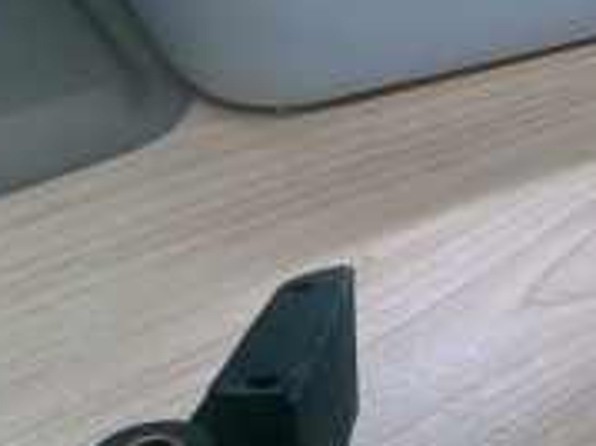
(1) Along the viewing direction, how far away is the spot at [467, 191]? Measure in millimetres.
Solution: 177mm
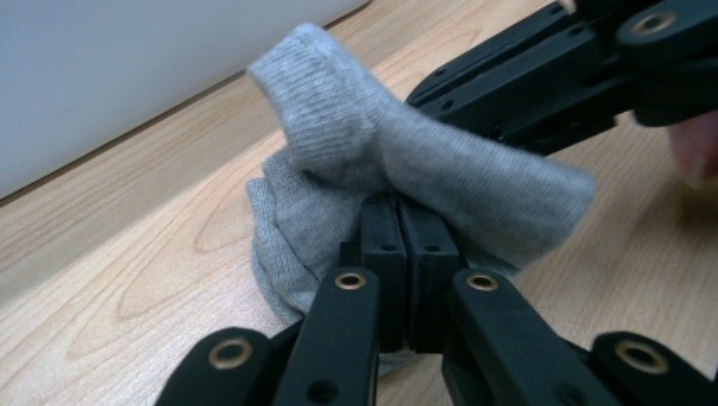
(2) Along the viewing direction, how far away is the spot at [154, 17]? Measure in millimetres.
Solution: 136mm
